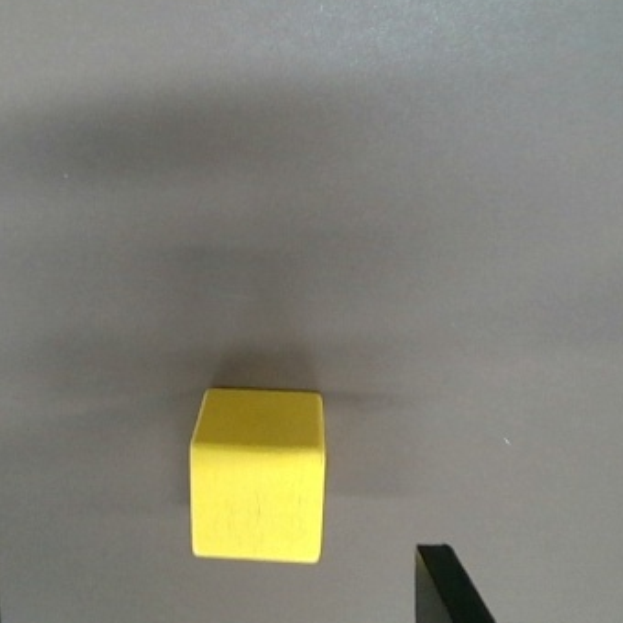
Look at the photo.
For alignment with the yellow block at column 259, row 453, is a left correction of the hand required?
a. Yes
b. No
b. No
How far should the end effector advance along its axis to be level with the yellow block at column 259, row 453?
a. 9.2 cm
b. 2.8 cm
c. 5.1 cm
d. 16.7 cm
a. 9.2 cm
